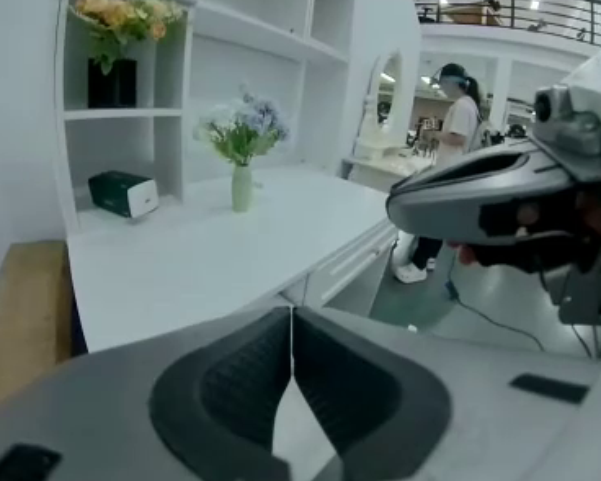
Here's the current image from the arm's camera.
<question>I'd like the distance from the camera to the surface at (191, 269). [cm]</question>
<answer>42.6</answer>
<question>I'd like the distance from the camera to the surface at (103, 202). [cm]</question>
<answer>49.6</answer>
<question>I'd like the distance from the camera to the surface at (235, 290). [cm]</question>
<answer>40.4</answer>
